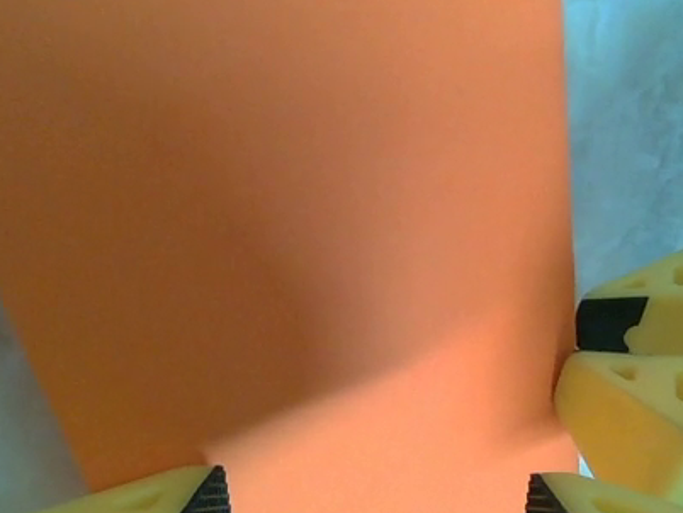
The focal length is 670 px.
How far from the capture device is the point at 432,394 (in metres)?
0.130

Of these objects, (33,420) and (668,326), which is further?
(668,326)

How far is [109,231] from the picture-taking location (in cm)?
8.6

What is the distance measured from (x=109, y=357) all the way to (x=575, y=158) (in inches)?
4.77

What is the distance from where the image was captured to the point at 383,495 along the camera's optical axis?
0.127 metres

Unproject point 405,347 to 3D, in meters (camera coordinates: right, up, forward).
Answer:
(0.012, -0.017, 0.123)

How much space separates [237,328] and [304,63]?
40 millimetres

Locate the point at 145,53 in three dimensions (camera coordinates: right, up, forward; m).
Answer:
(-0.024, 0.025, 0.084)

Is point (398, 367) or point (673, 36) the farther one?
point (673, 36)

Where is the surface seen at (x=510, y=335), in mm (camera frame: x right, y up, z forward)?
(37, -17, 143)

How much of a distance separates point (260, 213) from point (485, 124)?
5.2cm

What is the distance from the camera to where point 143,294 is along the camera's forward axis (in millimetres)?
91

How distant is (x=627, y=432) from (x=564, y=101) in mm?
72

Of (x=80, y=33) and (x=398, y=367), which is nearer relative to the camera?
(x=80, y=33)

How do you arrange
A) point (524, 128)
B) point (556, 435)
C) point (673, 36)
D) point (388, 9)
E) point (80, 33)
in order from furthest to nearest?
1. point (673, 36)
2. point (556, 435)
3. point (524, 128)
4. point (388, 9)
5. point (80, 33)

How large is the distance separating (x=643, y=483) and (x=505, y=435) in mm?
33

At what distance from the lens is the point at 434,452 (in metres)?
0.134

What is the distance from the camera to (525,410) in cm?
15.1

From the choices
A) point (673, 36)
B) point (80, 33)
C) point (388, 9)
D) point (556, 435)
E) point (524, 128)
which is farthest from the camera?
point (673, 36)

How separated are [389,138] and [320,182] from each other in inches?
0.63

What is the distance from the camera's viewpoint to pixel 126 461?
0.095 metres

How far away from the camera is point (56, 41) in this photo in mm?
78

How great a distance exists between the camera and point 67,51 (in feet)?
0.259
